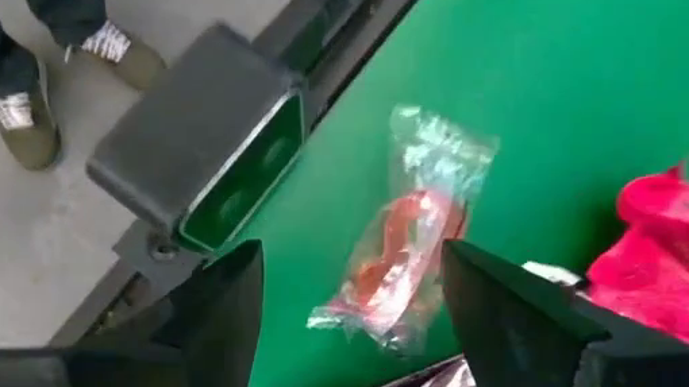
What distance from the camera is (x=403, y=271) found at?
13.5 centimetres

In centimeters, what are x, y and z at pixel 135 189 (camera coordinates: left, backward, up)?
(4.2, -8.5, 0.1)

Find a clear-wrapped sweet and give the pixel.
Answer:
(399, 231)

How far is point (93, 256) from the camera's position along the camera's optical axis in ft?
2.218

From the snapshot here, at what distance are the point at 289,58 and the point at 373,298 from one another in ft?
0.241

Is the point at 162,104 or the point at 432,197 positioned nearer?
the point at 162,104

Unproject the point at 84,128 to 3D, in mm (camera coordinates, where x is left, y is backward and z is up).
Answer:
(445, -718, 111)

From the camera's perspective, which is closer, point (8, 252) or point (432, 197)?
point (432, 197)

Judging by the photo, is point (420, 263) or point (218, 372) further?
point (420, 263)

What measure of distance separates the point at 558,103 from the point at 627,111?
1.05 inches

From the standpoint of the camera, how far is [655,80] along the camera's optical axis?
170 millimetres

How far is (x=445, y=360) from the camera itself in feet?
0.442

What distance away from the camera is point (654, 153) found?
16.4 cm

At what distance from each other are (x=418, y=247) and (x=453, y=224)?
1.4 centimetres

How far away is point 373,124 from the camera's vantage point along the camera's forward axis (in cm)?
15.0

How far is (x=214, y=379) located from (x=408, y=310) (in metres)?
0.080

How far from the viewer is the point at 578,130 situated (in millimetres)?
161

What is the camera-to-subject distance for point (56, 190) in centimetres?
69.5
